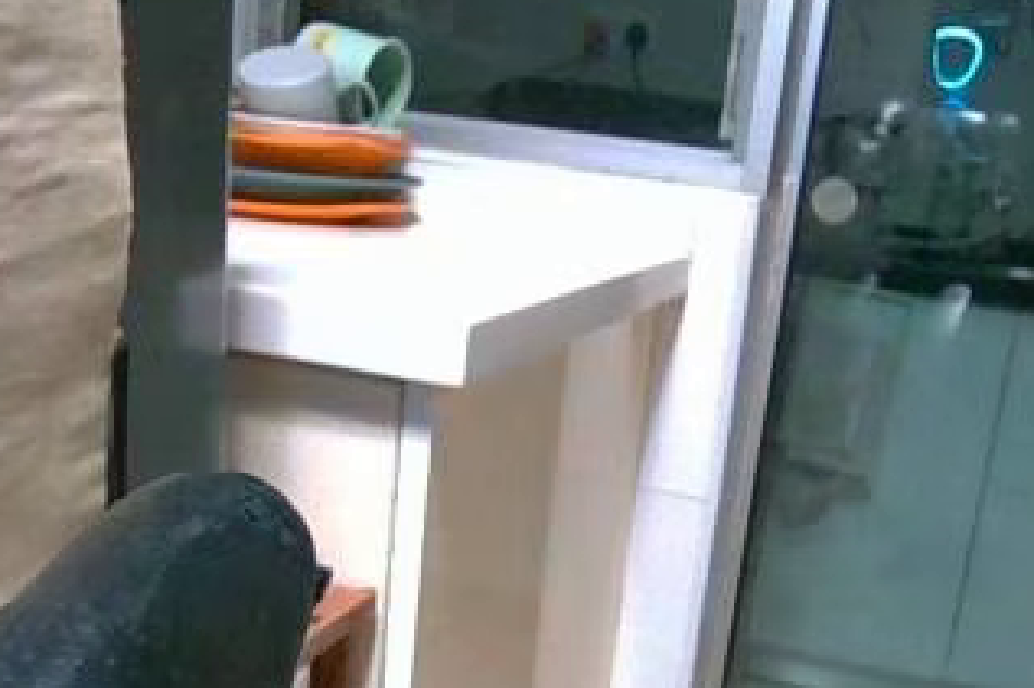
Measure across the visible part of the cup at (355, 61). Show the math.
Actual size: about 6.0 cm
Edges: (344, 108), (362, 32)
Size in pixels = sqrt((362 - 344)^2 + (108 - 32)^2) = 78 px
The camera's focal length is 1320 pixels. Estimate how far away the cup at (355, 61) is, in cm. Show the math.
Distance from the camera = focal length * actual size / size in pixels = 1320 * 6.0 / 78 = 101.5 cm
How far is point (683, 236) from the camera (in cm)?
111.5
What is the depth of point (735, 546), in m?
1.22
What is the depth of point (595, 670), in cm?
112.6
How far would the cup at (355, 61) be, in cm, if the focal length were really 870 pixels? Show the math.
Distance from the camera = focal length * actual size / size in pixels = 870 * 6.0 / 78 = 66.9 cm
